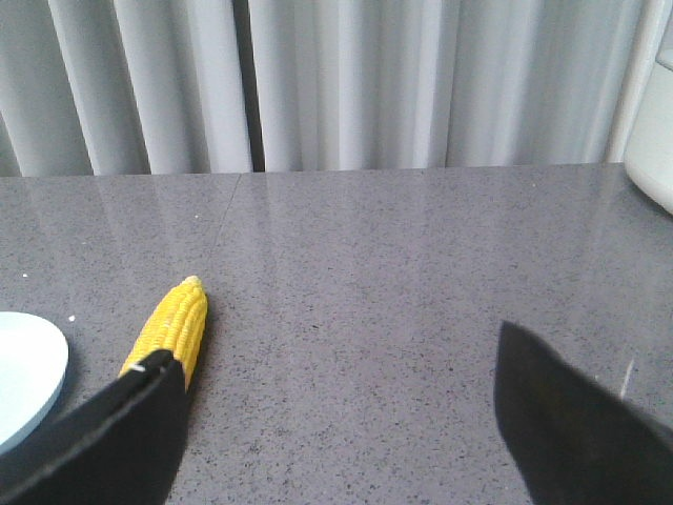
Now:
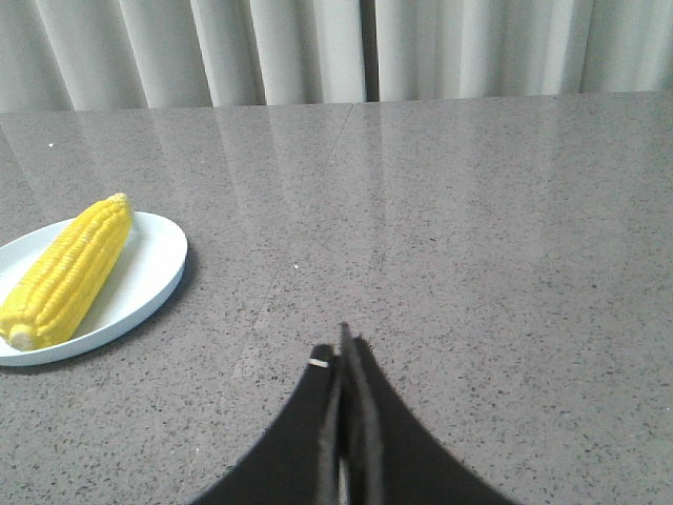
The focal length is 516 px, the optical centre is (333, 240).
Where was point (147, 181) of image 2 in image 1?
[22, 268]
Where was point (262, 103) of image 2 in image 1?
[147, 171]
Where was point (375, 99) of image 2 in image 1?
[262, 168]
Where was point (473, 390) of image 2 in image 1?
[349, 488]
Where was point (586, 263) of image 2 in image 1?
[445, 346]
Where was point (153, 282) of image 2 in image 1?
[30, 394]
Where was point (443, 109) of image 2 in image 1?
[325, 182]
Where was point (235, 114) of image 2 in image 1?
[118, 184]
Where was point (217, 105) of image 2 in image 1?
[98, 173]
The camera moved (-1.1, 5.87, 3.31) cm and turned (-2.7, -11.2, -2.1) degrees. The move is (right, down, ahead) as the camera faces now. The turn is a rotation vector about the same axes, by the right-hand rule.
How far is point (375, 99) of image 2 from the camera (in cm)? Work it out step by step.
Same point in image 1: (262, 168)
Lens distortion: small
Without the rotation = (262, 168) rotated by (2.7, 11.2, 2.1) degrees = (366, 143)
Shift in y = 143 - 99 = 44 px
Pixels from centre = 143 - 240 = -97 px
Depth = (focal length · move down - pixels from centre · move ahead) / shift = (516 · 5.87 - (-97) · 3.31) / 44 = (3028.92 - (-321.07)) / 44 = 3349.99 / 44 = 76.1 cm
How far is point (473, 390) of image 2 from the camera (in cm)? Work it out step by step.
Same point in image 1: (349, 488)
Lens distortion: small
Without the rotation = (349, 488) rotated by (2.7, 11.2, 2.1) degrees = (442, 466)
Shift in y = 466 - 390 = 76 px
Pixels from centre = 466 - 240 = 226 px
Depth = (focal length · move down - pixels from centre · move ahead) / shift = (516 · 5.87 - 226 · 3.31) / 76 = (3028.92 - 748.06) / 76 = 2280.86 / 76 = 30.0 cm
